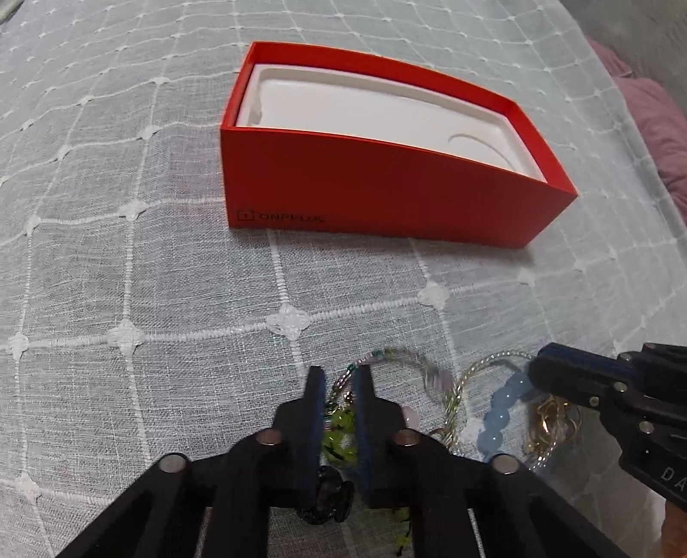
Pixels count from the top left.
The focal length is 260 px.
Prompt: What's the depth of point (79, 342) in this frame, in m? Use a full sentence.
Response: In this image, the depth of point (79, 342) is roughly 0.101 metres.

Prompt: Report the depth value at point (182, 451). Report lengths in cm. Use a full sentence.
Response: Point (182, 451) lies at roughly 9.7 centimetres from the camera.

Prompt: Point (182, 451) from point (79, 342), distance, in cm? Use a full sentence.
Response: The vector from point (182, 451) to point (79, 342) has a length of 6.8 centimetres.

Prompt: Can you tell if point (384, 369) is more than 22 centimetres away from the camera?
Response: No.

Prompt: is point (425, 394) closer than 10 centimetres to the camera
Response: No.

